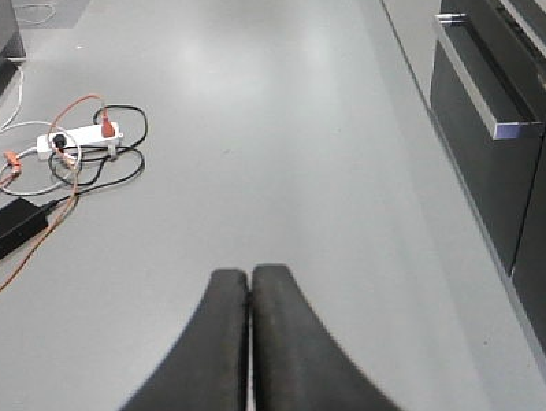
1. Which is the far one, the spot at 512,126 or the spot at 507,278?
the spot at 507,278
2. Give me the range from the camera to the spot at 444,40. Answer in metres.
1.37 m
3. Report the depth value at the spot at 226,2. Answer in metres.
2.53 m
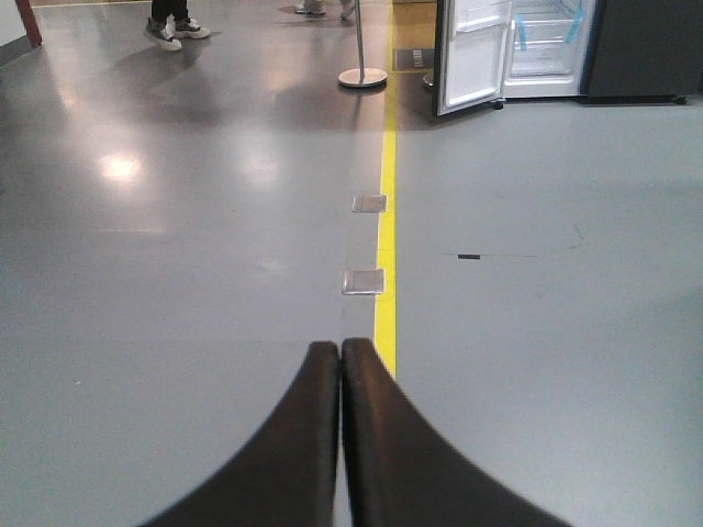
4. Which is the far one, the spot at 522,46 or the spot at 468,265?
the spot at 522,46
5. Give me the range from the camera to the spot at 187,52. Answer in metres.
3.84 m
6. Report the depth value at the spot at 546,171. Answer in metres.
2.01 m
